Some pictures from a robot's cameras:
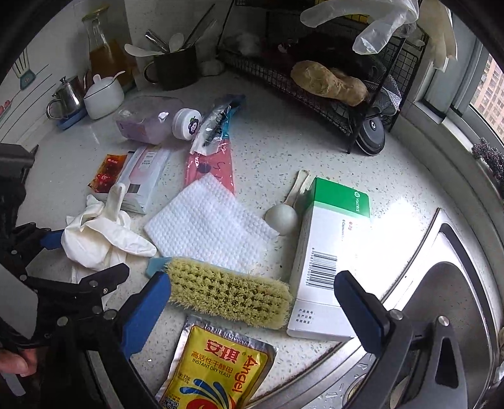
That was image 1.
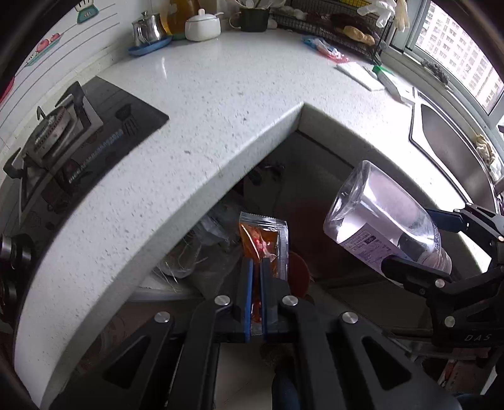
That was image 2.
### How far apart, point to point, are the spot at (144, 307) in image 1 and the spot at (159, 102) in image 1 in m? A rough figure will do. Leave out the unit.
0.25

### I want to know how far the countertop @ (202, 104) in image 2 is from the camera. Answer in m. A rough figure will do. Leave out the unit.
0.20

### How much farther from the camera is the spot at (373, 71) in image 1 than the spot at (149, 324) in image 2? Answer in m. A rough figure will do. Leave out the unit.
0.12

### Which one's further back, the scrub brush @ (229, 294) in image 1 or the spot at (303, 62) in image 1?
spot at (303, 62) in image 1

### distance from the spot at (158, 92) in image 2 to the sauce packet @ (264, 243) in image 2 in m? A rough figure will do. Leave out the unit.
0.26

